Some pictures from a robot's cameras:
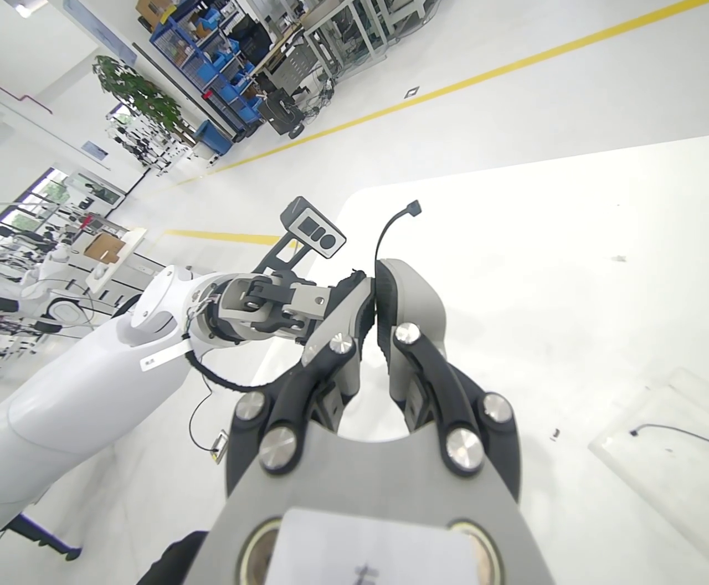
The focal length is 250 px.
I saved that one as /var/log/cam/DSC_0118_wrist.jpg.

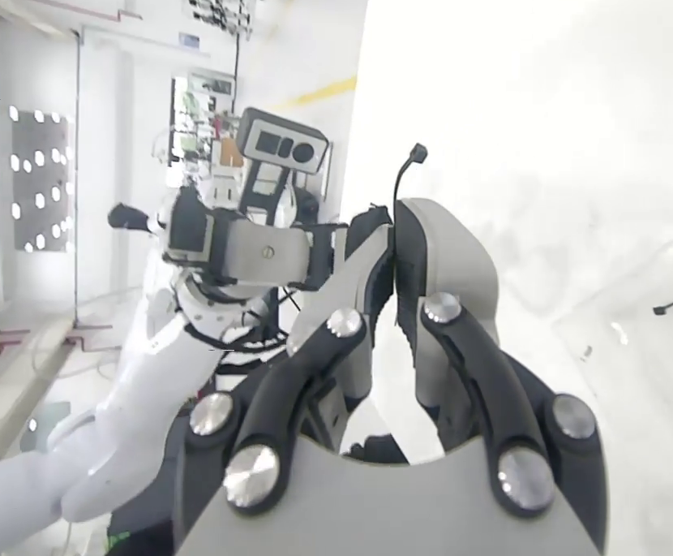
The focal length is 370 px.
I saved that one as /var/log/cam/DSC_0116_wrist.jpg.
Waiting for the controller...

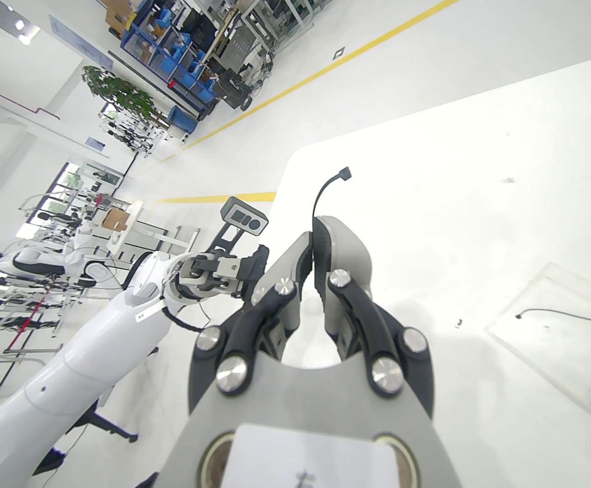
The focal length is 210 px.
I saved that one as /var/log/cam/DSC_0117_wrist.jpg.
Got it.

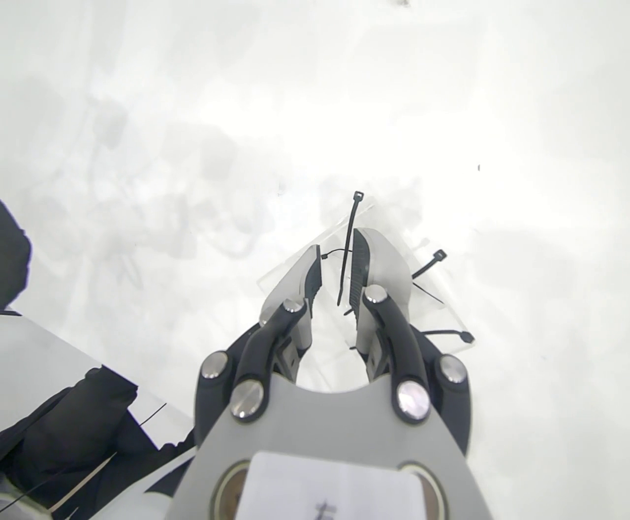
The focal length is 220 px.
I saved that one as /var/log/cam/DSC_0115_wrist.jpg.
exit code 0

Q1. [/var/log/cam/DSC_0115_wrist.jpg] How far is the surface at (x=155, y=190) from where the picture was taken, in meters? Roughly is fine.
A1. 0.2 m

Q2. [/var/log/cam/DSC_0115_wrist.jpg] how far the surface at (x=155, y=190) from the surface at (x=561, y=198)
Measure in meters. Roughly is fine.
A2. 0.3 m

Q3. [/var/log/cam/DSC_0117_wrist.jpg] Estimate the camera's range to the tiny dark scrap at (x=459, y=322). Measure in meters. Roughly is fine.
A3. 0.3 m

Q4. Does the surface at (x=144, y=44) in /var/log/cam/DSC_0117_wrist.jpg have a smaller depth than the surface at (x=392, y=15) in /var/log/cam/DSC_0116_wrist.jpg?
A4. nope

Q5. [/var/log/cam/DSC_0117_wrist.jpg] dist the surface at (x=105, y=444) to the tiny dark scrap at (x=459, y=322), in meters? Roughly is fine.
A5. 3.6 m

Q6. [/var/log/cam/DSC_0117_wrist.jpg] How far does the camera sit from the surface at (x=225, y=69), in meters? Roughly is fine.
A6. 3.4 m

